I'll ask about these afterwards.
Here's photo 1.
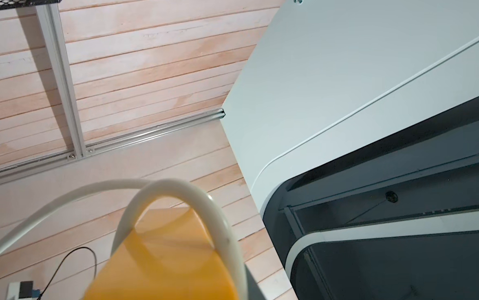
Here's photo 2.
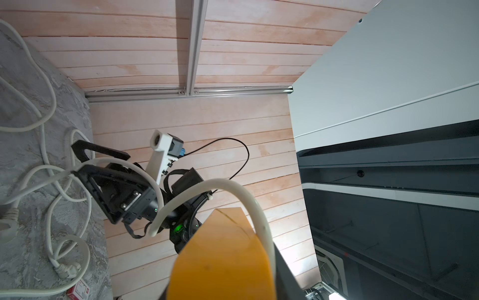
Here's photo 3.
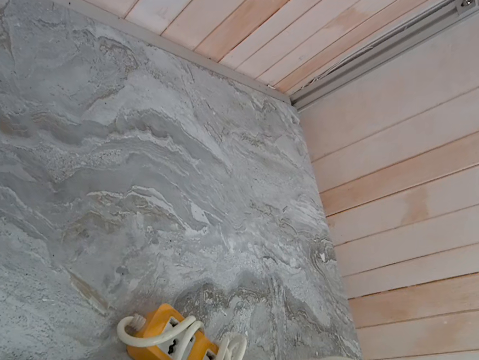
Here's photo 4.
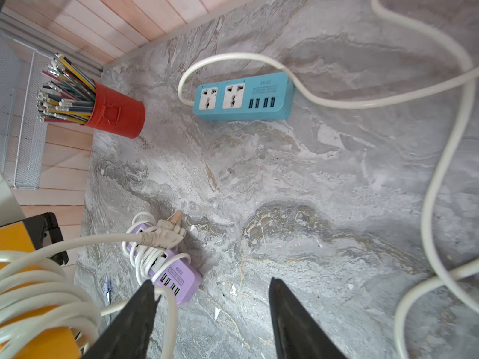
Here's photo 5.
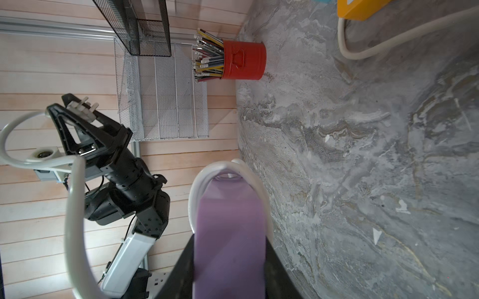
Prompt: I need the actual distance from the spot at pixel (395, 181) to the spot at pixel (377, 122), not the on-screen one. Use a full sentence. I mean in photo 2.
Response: The vector from the spot at pixel (395, 181) to the spot at pixel (377, 122) has a length of 1.08 m.

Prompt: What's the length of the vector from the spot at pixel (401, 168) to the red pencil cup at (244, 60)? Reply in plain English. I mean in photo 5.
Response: Straight-line distance, the spot at pixel (401, 168) to the red pencil cup at (244, 60): 0.37 m.

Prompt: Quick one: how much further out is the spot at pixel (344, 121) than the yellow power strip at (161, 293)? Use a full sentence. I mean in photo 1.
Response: Measured from the camera, the spot at pixel (344, 121) sits behind the yellow power strip at (161, 293) by 1.90 m.

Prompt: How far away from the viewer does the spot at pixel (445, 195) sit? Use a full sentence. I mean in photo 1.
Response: The distance from the camera to the spot at pixel (445, 195) is 2.44 m.

